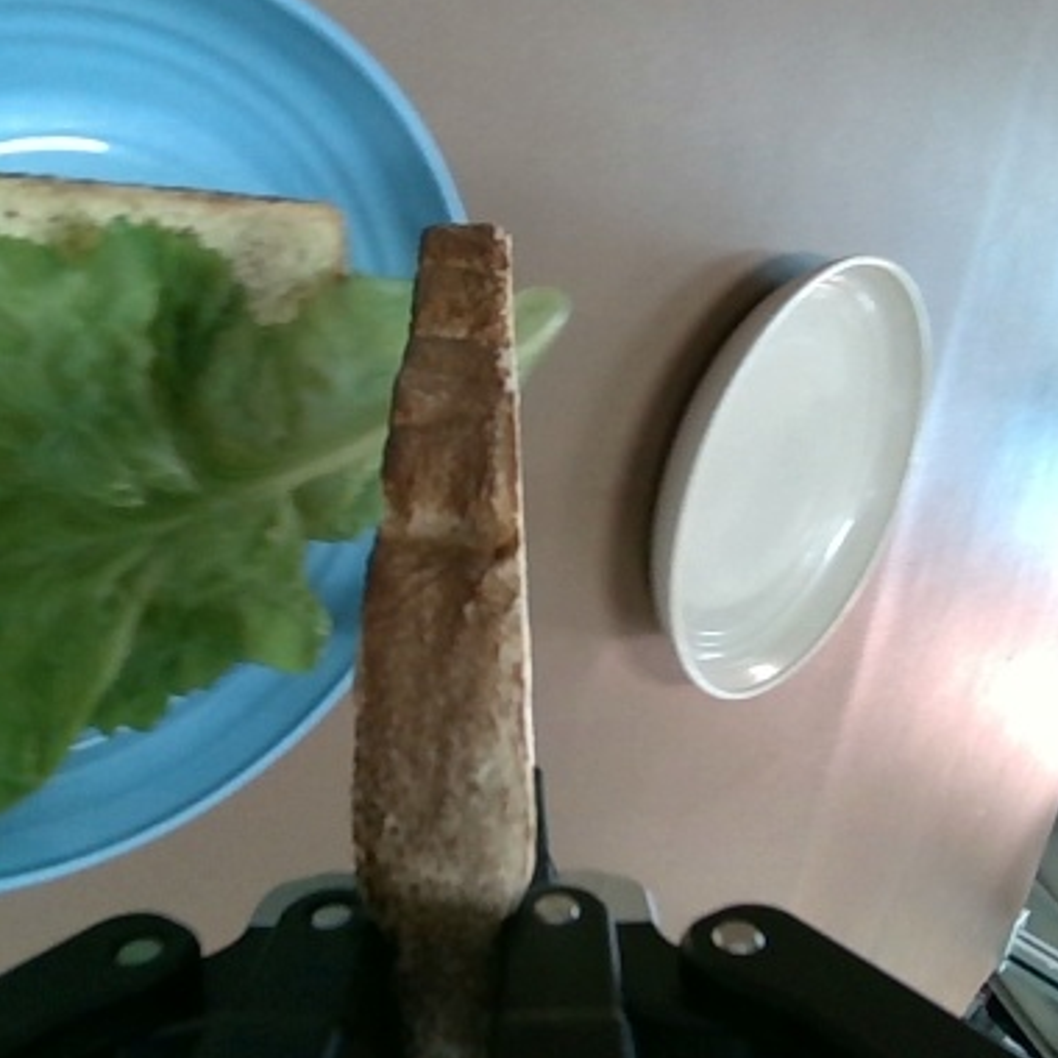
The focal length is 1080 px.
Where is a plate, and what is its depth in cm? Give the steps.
Pixel: (789, 460)
Opposite edges: (712, 691), (856, 257)
Size in the image = sqrt((856 - 712)**2 + (691 - 257)**2) = 457 px
Actual size ~ 19.2 cm
Distance = focal length * actual size / size in the image = 1080 * 19.2 / 457 = 45.4 cm
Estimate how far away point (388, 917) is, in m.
0.11
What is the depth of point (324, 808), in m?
0.33
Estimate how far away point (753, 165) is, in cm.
40.3
